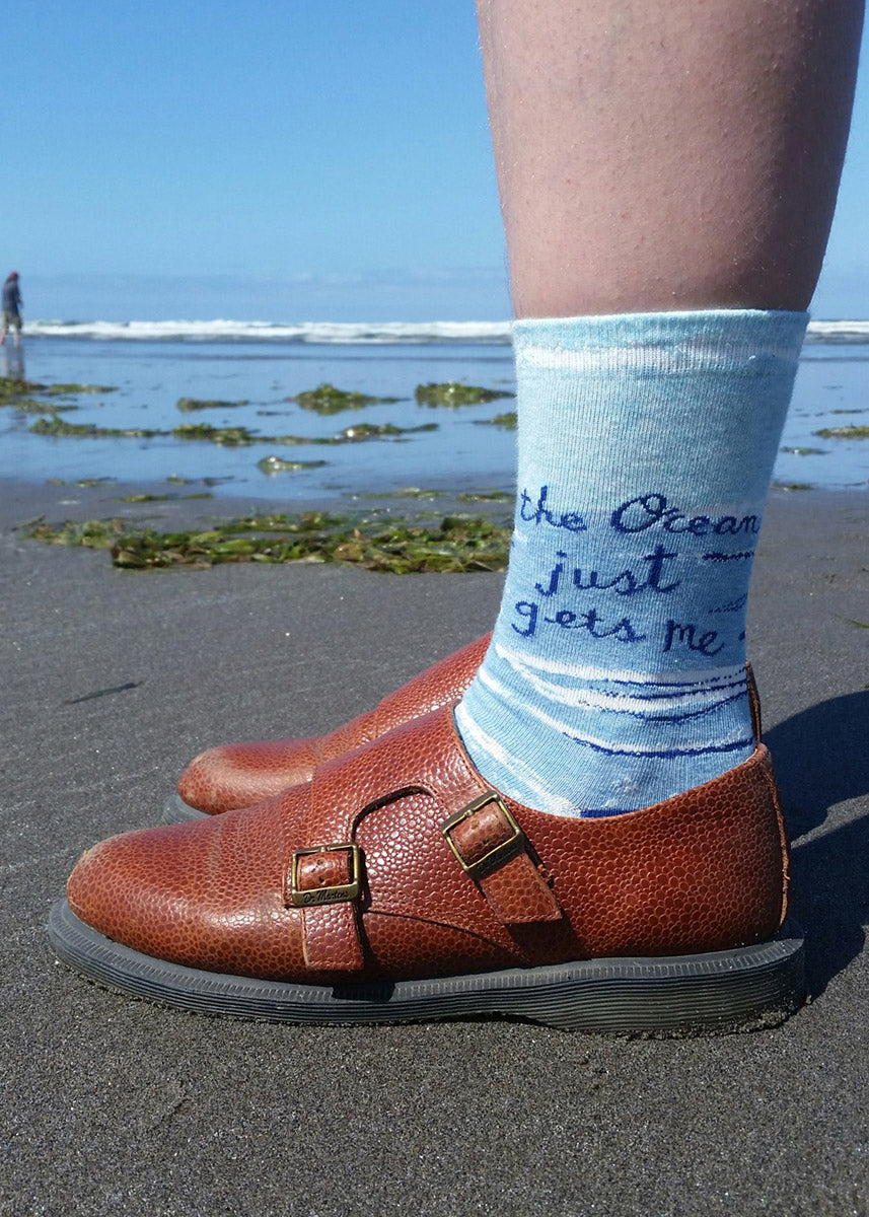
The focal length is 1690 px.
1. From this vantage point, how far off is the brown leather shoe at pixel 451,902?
Close to 66.8 centimeters.
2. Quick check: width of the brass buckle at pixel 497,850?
Around 2.9 centimeters, I'd say.
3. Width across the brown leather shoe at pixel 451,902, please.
The brown leather shoe at pixel 451,902: about 12.1 centimeters.
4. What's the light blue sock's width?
The light blue sock: about 9.0 centimeters.
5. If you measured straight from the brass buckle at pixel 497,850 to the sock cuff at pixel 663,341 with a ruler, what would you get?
Around 20.5 centimeters, point to point.
